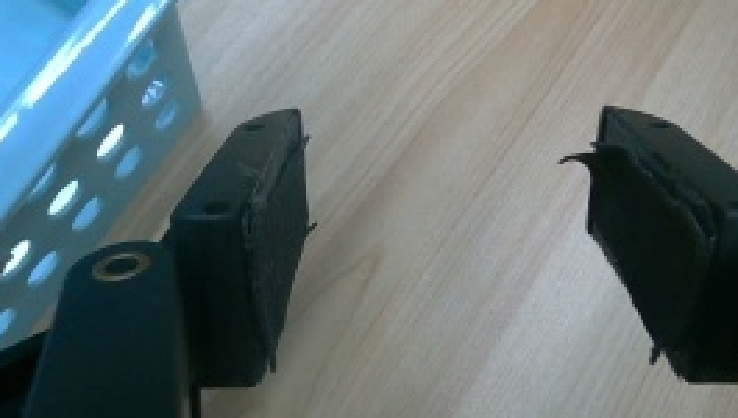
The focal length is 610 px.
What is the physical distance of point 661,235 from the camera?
82 mm

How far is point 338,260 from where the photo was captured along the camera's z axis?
172 mm

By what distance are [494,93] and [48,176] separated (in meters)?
0.126

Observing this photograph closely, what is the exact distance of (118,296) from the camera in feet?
0.228

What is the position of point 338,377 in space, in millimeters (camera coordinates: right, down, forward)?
(-8, 44, 164)

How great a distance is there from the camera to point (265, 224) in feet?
0.273

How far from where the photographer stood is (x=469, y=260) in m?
0.175

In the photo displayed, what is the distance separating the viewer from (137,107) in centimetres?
13.5

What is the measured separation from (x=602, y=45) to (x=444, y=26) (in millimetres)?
55

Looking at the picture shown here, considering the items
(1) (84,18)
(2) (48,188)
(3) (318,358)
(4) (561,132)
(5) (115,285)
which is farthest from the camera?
(4) (561,132)

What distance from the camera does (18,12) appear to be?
0.581 ft

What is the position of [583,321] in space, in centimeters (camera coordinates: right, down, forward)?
(6.3, 3.3, 17.5)

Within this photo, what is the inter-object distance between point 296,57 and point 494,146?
67 mm

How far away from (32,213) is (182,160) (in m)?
0.056

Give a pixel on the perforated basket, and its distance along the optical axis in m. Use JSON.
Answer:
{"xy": [98, 12], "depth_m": 0.092}

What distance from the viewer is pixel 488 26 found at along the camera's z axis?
194 mm

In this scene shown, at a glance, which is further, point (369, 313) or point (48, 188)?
point (369, 313)

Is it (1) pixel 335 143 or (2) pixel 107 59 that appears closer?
(2) pixel 107 59
